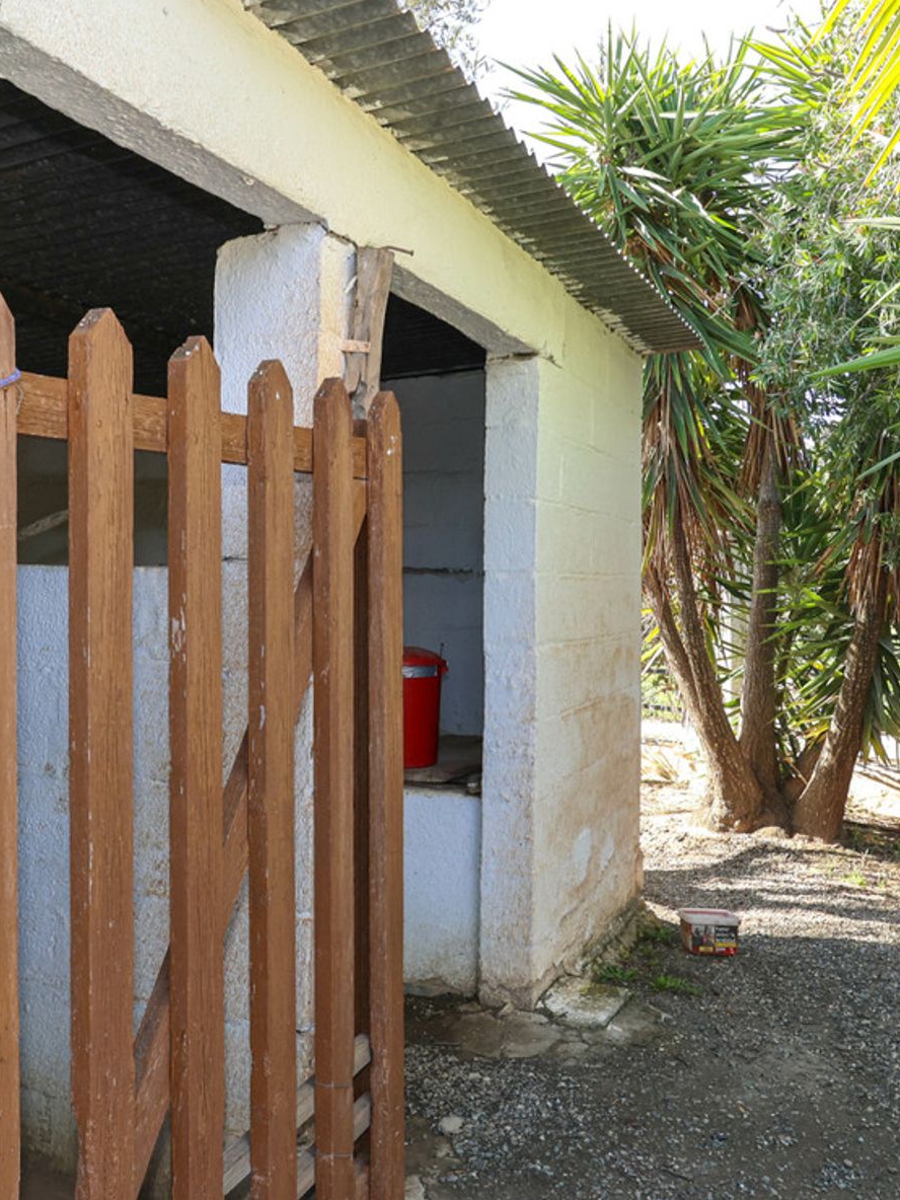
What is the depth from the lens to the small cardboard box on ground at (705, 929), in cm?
549.6
